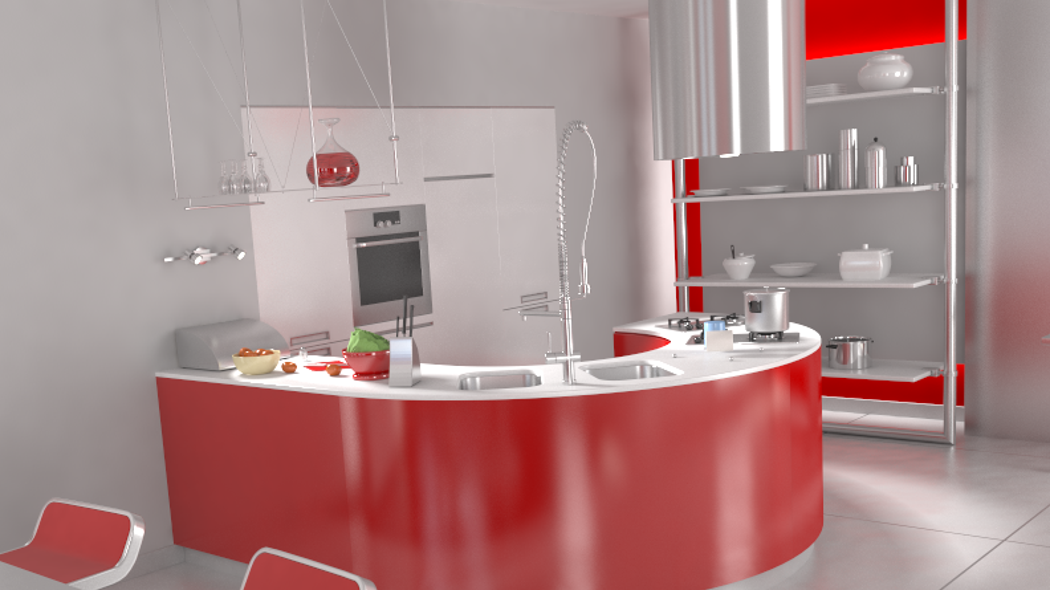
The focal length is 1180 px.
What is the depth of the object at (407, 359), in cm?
440.7
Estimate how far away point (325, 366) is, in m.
5.007
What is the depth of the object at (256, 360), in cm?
495.8
